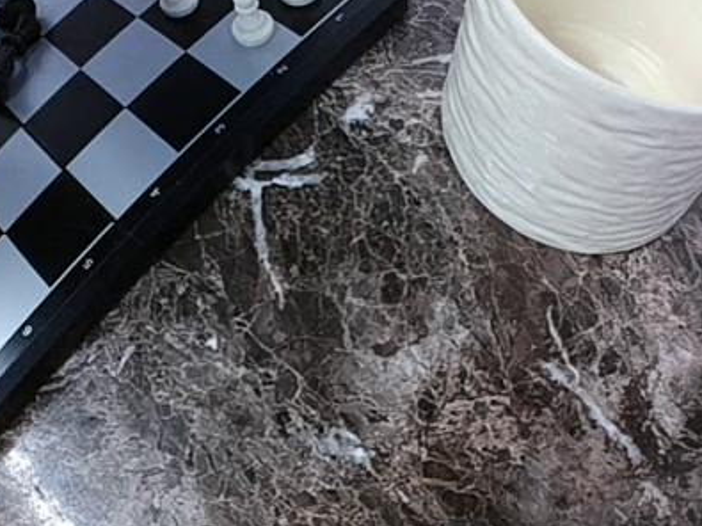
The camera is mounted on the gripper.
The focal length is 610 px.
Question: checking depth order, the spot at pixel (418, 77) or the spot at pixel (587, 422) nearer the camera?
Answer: the spot at pixel (587, 422)

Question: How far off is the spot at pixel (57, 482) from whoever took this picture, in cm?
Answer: 18.5 cm

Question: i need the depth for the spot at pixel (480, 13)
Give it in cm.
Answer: 14.8 cm

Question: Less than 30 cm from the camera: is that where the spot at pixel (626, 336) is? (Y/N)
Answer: Y

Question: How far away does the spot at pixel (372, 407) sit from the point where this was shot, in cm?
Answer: 19.0 cm

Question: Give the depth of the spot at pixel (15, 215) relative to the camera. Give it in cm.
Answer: 19.9 cm

